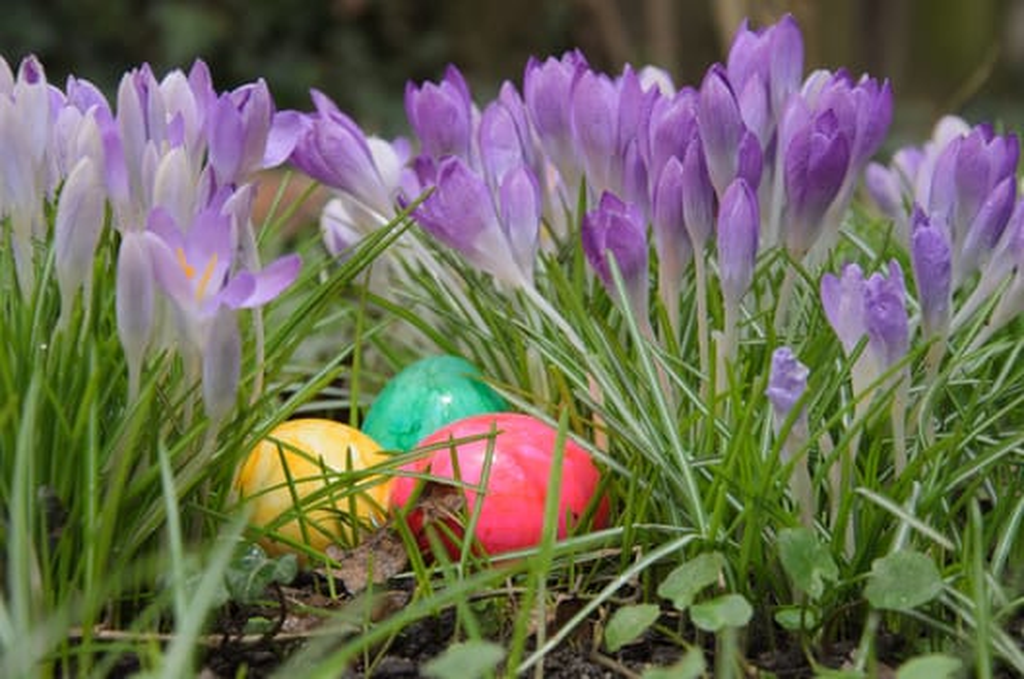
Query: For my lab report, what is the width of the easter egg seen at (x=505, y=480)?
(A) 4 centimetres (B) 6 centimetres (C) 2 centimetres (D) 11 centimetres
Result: A
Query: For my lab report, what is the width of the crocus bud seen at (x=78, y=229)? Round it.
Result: 1 centimetre
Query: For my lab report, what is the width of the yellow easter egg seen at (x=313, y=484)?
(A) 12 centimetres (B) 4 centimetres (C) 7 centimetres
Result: B
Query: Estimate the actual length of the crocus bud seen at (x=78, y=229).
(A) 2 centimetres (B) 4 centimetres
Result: B
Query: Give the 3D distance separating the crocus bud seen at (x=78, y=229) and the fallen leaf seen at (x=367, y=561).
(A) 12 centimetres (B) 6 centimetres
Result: A
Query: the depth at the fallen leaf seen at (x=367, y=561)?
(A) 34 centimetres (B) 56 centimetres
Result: B
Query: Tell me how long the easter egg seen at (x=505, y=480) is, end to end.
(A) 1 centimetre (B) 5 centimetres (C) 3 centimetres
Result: B
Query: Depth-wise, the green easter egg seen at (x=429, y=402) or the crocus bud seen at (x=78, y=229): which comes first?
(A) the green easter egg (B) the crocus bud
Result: B
